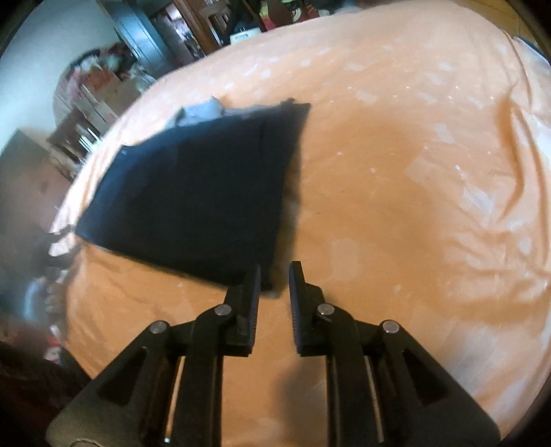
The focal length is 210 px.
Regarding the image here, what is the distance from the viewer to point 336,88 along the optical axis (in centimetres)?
35.0

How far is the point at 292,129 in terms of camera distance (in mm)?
309

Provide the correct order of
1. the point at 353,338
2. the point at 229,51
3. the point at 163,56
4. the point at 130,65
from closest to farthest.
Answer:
1. the point at 353,338
2. the point at 229,51
3. the point at 130,65
4. the point at 163,56

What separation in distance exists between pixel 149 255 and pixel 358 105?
16.12 inches

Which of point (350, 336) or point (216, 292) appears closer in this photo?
point (350, 336)

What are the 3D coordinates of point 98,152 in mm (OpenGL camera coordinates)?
(-879, 330, -756)

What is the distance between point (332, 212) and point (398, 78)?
0.346 metres

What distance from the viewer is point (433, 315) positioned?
0.130 metres

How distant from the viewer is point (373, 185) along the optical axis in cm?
22.1

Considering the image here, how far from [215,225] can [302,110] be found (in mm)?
258

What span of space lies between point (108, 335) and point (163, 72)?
285.1 centimetres

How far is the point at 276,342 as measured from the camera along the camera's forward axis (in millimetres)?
171

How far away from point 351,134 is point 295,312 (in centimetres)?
27.1

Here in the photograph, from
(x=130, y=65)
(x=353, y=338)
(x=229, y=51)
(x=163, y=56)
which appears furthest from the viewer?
(x=163, y=56)

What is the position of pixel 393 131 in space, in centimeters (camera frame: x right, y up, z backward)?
(17.7, 12.6, -25.2)

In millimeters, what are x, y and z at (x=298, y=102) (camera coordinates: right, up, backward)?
(51, 224, -364)

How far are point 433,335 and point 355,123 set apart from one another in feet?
0.983

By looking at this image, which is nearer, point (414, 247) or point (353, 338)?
point (353, 338)

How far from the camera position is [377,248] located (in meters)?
0.184

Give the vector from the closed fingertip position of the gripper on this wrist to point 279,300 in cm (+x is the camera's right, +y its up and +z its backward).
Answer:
(0.6, -4.4, -6.3)

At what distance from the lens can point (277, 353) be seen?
165mm

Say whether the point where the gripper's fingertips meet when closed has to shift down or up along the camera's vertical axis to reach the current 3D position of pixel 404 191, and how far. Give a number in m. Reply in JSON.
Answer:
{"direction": "up", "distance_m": 0.067}

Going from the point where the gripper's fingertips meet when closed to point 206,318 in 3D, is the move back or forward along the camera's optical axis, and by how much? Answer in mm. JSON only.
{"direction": "back", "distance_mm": 54}

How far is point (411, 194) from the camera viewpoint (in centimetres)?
19.8

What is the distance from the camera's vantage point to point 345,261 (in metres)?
0.189

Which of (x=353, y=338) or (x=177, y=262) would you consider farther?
(x=177, y=262)

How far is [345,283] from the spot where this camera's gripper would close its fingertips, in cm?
8.5
